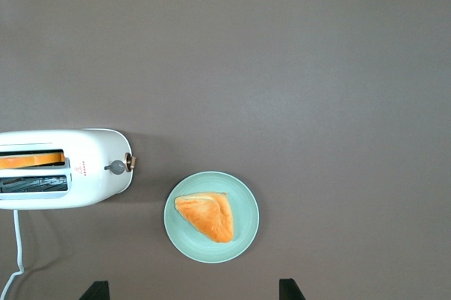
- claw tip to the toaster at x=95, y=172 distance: 354 millimeters
